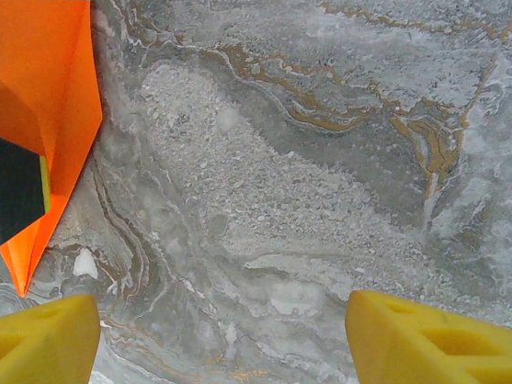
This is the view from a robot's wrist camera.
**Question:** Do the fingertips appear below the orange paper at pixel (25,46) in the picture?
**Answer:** Yes.

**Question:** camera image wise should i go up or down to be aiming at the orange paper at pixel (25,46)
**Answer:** As shown by the wrist cam, the gripper reaches the orange paper in aim by moving up.

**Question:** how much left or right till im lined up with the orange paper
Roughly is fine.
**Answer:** Lining my fingers up with the orange paper takes a sideways move of 128 millimetres left.

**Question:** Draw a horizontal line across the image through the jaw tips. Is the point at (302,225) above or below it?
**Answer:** In the image, the point at (302,225) is above the jaw tips.

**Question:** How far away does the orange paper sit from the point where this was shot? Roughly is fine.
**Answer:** The orange paper has a depth from the camera of 234 millimetres.

